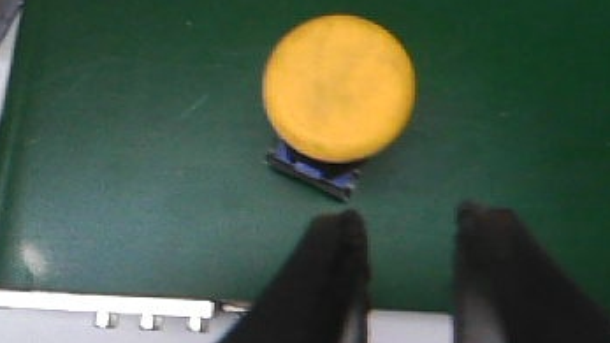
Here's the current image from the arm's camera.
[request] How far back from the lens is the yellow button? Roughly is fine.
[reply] Maybe 24 centimeters.
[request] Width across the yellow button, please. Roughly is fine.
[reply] Maybe 4 centimeters.
